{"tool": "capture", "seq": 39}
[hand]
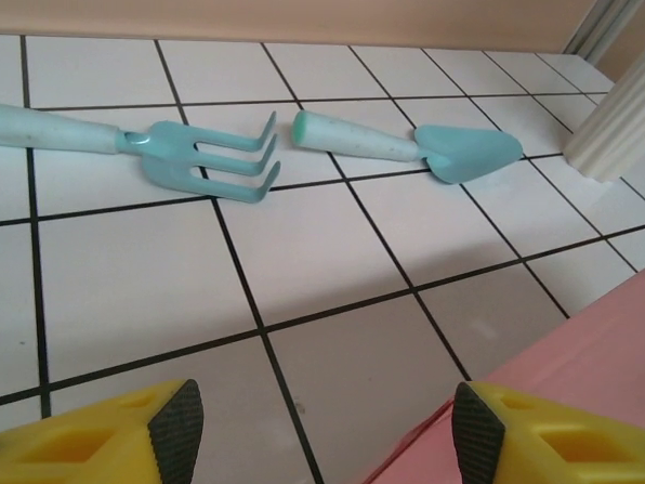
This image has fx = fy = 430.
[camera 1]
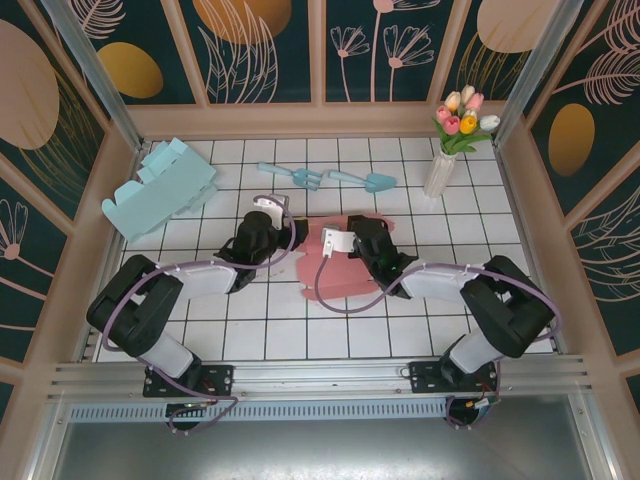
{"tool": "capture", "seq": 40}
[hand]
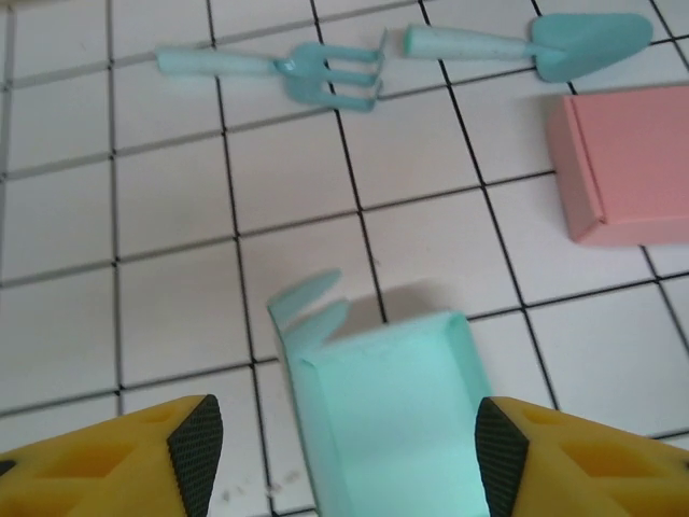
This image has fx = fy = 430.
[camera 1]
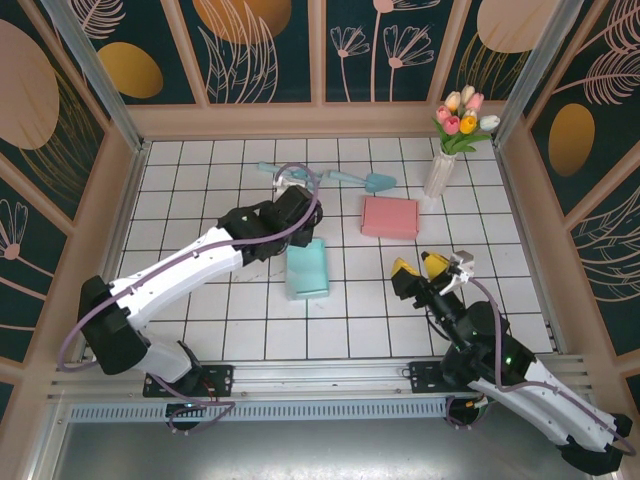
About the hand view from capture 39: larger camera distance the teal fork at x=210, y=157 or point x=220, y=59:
Point x=220, y=59
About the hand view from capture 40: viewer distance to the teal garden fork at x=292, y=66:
37.2 cm
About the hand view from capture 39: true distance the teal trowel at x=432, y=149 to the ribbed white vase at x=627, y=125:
17.5 cm
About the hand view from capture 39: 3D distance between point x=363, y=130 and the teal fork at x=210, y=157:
11.3 cm
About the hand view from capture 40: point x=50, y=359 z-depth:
31.8 cm
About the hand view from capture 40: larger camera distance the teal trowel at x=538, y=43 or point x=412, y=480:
The teal trowel at x=538, y=43
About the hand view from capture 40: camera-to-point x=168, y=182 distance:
35.7 cm
